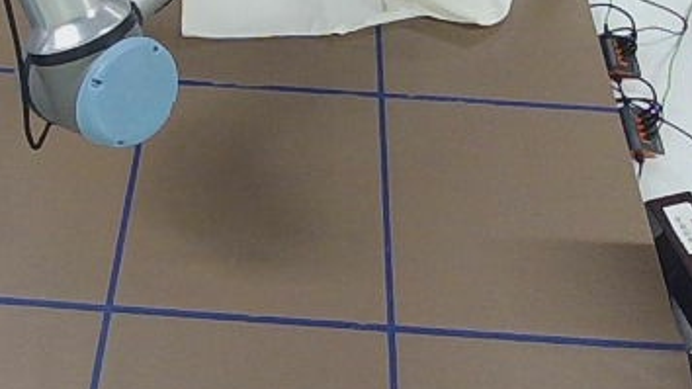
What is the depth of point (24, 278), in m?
1.050
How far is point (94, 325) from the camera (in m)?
1.010
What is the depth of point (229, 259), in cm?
106.2
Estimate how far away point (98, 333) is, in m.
1.003
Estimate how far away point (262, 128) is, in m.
1.195
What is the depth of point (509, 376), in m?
0.971
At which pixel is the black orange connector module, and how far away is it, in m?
(620, 53), 1.379 m
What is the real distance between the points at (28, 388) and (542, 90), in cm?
94.2
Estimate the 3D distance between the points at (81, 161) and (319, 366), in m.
0.485
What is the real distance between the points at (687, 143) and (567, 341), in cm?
51.9
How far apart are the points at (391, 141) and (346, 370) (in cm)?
37.8
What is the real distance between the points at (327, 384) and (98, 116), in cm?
51.0
